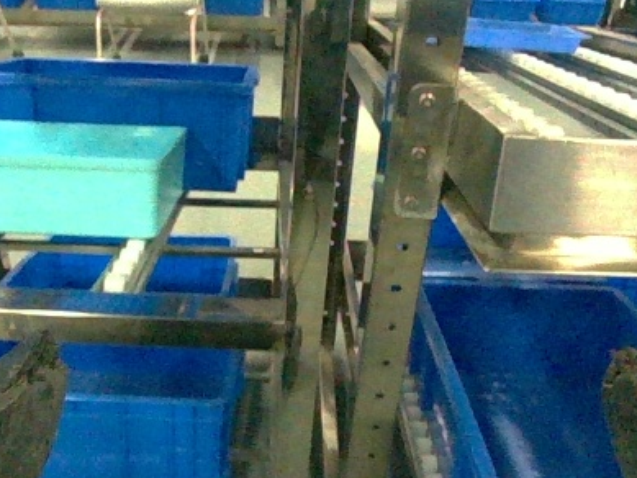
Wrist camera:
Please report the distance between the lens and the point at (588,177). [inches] 17.9in
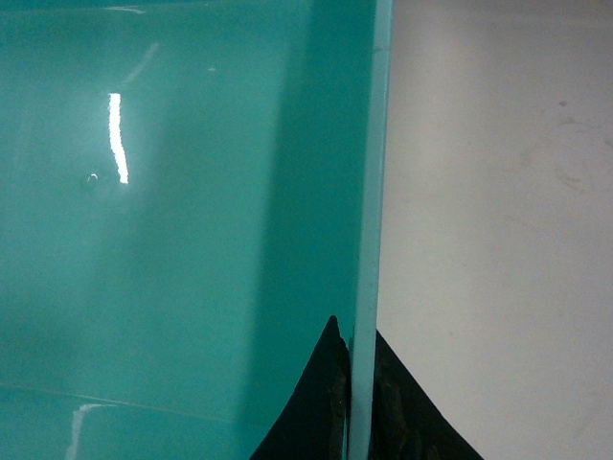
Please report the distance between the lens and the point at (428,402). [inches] 2.8in
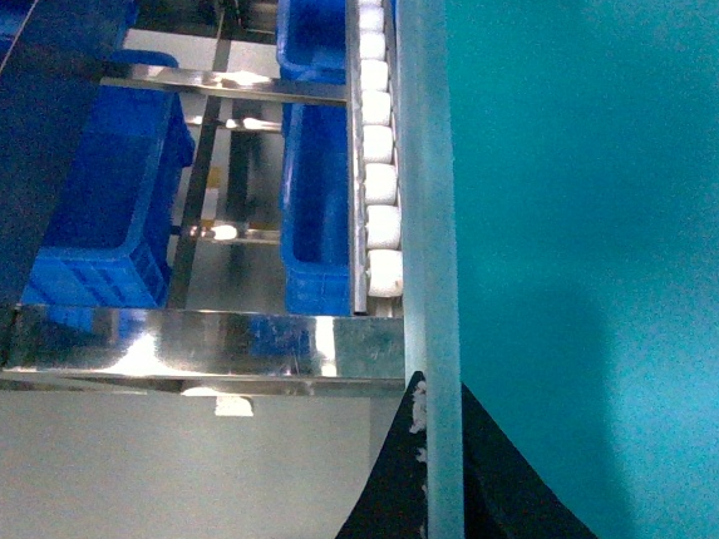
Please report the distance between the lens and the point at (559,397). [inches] 5.7in
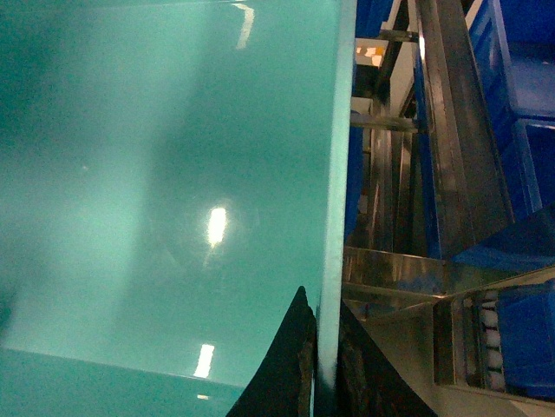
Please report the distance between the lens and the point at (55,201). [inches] 7.8in
